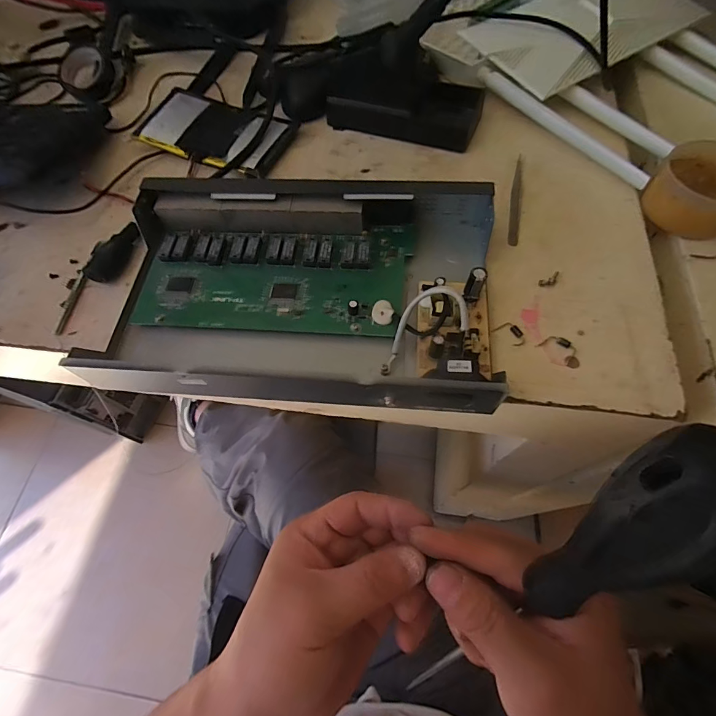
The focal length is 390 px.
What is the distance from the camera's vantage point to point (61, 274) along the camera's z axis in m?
0.335

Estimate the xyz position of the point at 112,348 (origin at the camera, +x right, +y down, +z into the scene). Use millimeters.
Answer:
(-189, -7, 298)

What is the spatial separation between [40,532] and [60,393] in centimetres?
42.0

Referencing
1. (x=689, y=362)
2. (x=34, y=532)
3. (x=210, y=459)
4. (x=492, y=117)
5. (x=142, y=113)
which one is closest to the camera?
(x=689, y=362)

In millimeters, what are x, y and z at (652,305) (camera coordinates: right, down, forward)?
(223, -40, 294)

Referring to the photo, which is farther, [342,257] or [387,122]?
[387,122]

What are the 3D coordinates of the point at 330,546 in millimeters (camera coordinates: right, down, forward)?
(-14, 100, 205)

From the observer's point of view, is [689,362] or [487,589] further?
[689,362]

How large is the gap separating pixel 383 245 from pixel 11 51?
1.699ft

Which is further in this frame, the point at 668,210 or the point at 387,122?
the point at 387,122

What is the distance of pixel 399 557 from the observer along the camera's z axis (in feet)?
0.603

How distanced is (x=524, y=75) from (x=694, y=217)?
203mm

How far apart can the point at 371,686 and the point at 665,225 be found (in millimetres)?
474

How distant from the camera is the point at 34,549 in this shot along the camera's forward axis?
35.66 inches

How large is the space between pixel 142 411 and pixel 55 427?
0.844 ft

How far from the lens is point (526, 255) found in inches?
12.69

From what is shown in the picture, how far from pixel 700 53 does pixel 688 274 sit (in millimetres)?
275

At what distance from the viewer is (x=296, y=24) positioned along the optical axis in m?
0.485

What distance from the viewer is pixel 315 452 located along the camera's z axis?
16.21 inches

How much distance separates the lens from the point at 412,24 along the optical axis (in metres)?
0.326

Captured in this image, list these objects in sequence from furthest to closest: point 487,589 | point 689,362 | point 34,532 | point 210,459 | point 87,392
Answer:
point 34,532 → point 87,392 → point 210,459 → point 689,362 → point 487,589

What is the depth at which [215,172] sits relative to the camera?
371 mm

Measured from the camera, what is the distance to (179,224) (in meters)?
0.330
